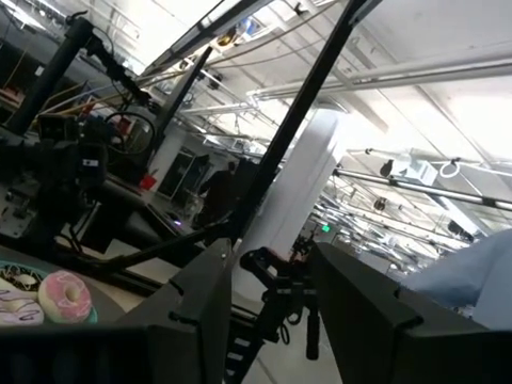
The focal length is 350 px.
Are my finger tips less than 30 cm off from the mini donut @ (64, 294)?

no

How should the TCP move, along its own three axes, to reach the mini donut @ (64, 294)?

24.7 cm to the left; 21.8 cm down; 27.7 cm forward

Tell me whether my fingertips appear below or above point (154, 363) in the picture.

above

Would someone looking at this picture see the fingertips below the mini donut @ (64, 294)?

no

